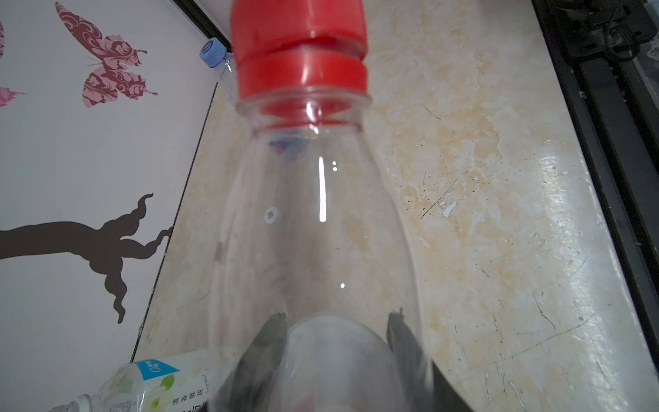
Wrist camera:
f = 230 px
The camera sees the point at (107, 250) at a depth of 46.4 centimeters.
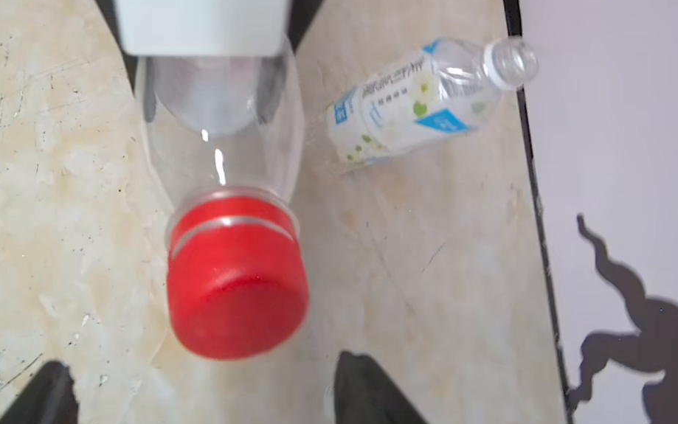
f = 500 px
The camera sees the point at (294, 307) at a depth of 11.7 centimeters.
